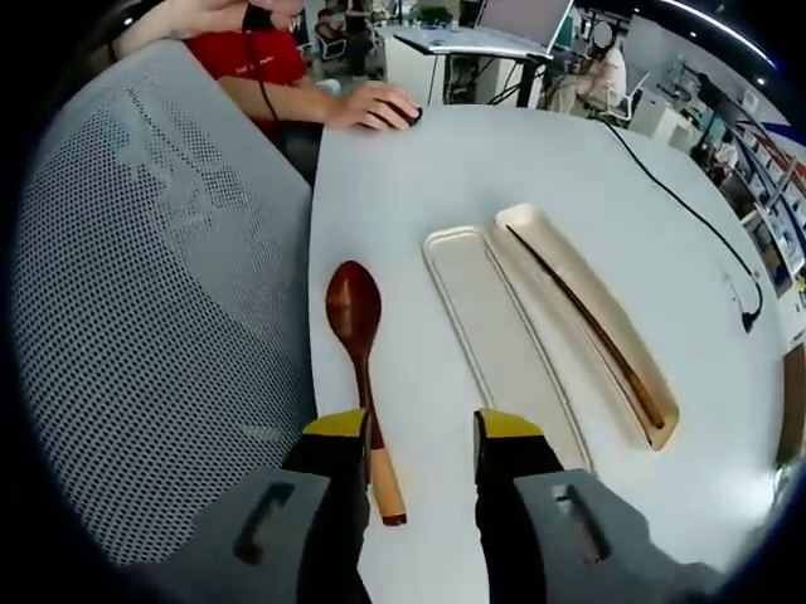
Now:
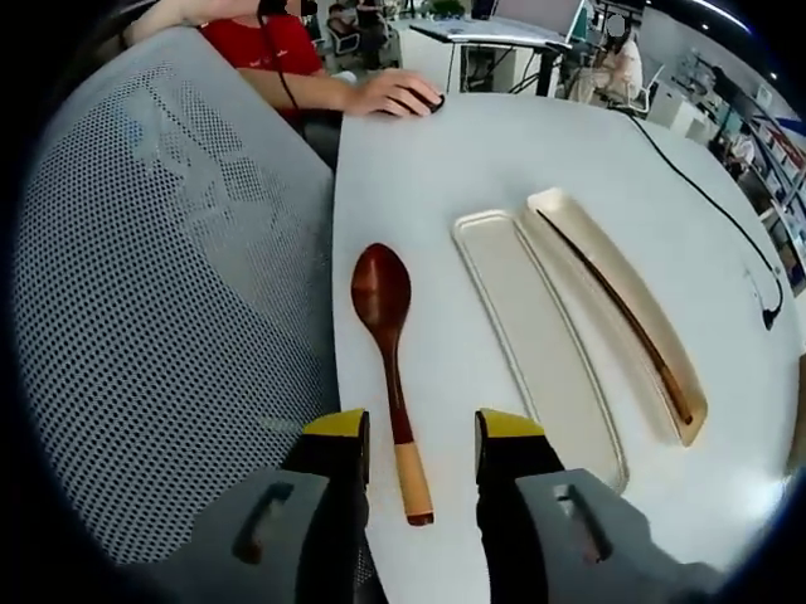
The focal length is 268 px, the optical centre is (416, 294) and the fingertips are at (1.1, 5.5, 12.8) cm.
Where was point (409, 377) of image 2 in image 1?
[380, 388]
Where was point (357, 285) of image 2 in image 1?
[331, 300]
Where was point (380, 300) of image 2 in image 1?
[353, 315]
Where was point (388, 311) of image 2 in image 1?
[360, 326]
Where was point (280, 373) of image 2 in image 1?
[260, 382]
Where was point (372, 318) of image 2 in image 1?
[345, 333]
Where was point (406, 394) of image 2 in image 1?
[376, 404]
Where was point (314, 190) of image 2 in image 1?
[292, 202]
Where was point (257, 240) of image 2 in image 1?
[237, 248]
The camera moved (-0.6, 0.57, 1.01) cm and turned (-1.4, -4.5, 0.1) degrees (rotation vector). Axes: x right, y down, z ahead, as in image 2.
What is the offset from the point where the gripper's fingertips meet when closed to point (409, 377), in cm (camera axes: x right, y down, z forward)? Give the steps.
Same point in image 1: (380, 388)
Lens distortion: small
Corrected for the turn = (380, 388) rotated by (1.4, 4.5, -0.1) degrees = (402, 380)
Disparity in x = 402 - 409 = -7 px, too small to triangulate
Depth by eye: about 15.8 cm
Right of the camera: about -0.4 cm
Down from the camera: about 5.1 cm
Offset = (right, down, depth) - fingertips = (-0.4, 5.1, 15.8) - (1.1, 5.5, 12.8) = (-1.5, -0.4, 3.0) cm
Between the fingers? no
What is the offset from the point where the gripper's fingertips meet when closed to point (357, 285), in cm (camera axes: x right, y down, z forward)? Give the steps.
Same point in image 1: (331, 300)
Lens distortion: small
Corrected for the turn = (331, 300) rotated by (1.4, 4.5, -0.1) degrees = (354, 294)
Disparity in y = 294 - 285 = 9 px, too small to triangulate
Depth by eye: about 17.8 cm
Right of the camera = (x - centre x) * depth / focal length = (357 - 416) * 17.8 / 268 = -3.9 cm
Down from the camera = (y - centre y) * depth / focal length = (285 - 294) * 17.8 / 268 = -0.6 cm
Offset = (right, down, depth) - fingertips = (-3.9, -0.6, 17.8) - (1.1, 5.5, 12.8) = (-5.0, -6.1, 5.0) cm
Between the fingers? no
